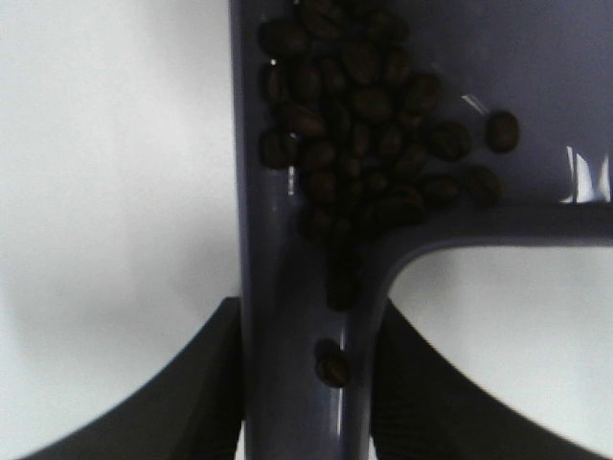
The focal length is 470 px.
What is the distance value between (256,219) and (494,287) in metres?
0.067

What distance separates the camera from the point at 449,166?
12.6cm

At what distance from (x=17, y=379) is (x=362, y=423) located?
101 mm

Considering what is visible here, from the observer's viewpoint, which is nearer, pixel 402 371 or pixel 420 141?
pixel 402 371

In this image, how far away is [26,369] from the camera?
0.454 ft

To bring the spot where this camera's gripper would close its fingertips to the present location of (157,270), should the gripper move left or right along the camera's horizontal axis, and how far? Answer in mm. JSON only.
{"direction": "left", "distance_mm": 40}

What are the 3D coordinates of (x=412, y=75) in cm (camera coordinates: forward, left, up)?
(12.0, -2.7, 3.4)

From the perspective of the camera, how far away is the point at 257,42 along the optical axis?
0.112 meters

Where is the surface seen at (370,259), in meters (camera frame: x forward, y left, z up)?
(0.127, -0.018, -0.013)

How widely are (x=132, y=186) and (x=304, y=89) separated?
5.0 cm

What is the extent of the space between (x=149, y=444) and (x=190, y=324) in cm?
7.2

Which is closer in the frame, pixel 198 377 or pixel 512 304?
pixel 198 377

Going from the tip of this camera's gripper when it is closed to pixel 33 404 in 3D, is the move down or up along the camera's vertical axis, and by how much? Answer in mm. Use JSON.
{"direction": "down", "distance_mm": 27}

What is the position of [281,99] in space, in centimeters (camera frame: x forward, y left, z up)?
(11.7, 0.6, 2.7)

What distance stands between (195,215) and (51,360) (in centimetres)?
6.3

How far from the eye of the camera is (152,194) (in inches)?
4.76

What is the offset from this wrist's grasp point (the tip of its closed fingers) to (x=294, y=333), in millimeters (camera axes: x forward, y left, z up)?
(12, 3, -3)

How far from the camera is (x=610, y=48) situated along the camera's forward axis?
12.0 centimetres

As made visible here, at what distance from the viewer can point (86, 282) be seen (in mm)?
129

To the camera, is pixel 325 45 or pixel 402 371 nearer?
pixel 402 371

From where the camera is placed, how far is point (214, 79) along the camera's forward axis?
112 mm

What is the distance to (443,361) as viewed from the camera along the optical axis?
0.088 m

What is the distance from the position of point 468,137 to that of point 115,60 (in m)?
0.088

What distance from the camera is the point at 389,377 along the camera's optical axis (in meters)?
0.093

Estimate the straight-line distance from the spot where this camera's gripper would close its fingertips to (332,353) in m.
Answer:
0.018
